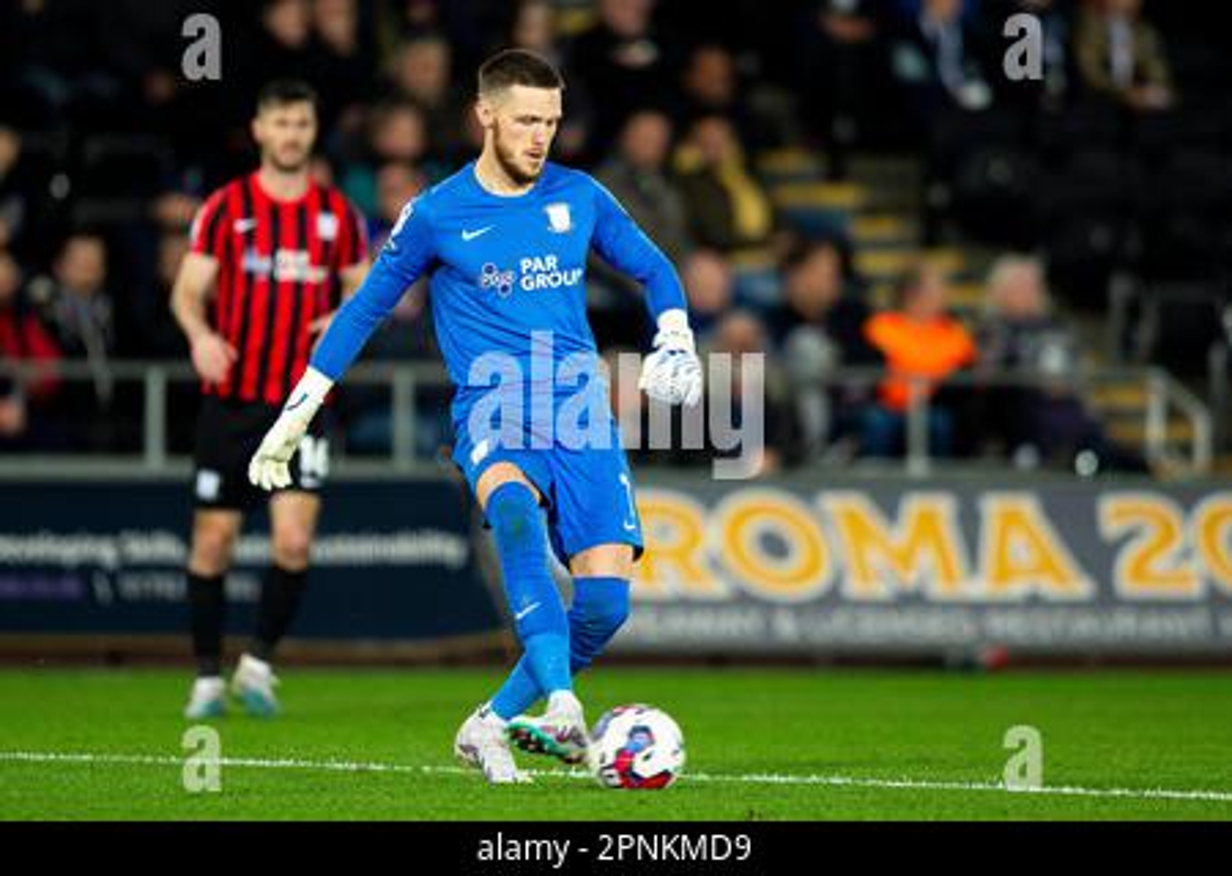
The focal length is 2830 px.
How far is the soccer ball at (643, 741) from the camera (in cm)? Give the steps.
Edges: (588, 748), (686, 748)
Real span ≈ 30.2 cm
Span in pixels = 686 − 588 = 98 px
Depth = focal length × real span / span in pixels = 2830 × 30.2 / 98 = 872.1 cm
